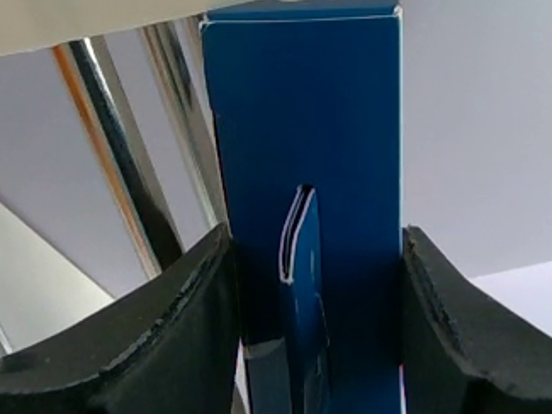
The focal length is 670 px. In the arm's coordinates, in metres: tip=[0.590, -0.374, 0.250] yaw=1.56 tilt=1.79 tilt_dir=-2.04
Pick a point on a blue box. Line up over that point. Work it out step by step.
Blue box: pixel (301, 65)
Where the gripper would land: (325, 235)
Error right in the image ≈ -0.023 m
Error up in the image ≈ -0.044 m, ignoring height (the point only appears above the landing spot because of the viewpoint)
Image right, in the arm's axes = (cos(yaw), sin(yaw)) = (cos(1.56), sin(1.56)) = (0.011, 1.000)
Image up, in the arm's axes = (-sin(yaw), cos(yaw)) = (-1.000, 0.011)
Move = error right × image right + error up × image up = -0.023 × (0.011, 1.000) + (-0.044) × (-1.000, 0.011) = (0.044, -0.023) m
New position = tip + move = (0.590, -0.374) + (0.044, -0.023) = (0.634, -0.397) m
Distance to move = √(0.044² + (-0.023)²) = 0.050 m
Lined up already (within 0.02 m)? 0.050 ≥ 0.02, so no
